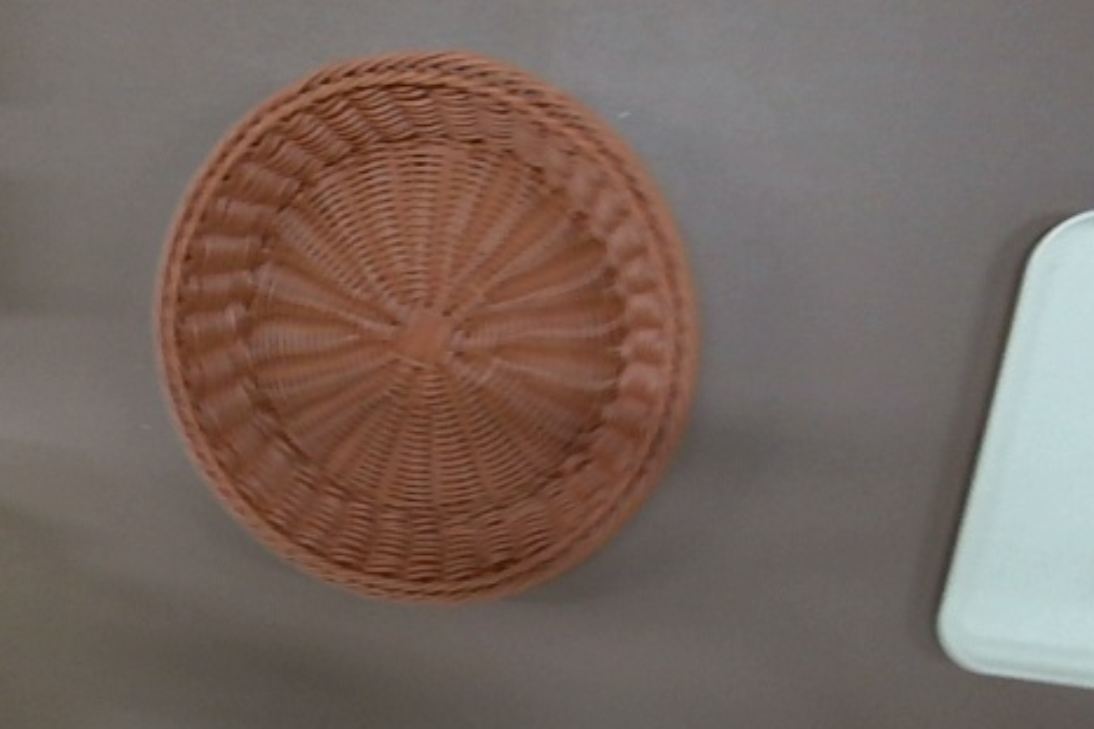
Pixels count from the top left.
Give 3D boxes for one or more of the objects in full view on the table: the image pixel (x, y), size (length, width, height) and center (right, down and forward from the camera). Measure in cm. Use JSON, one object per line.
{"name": "brown wicker basket", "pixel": [427, 324], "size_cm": [28.1, 28.1, 6.1], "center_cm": [-6.7, -1.3, 50.9]}

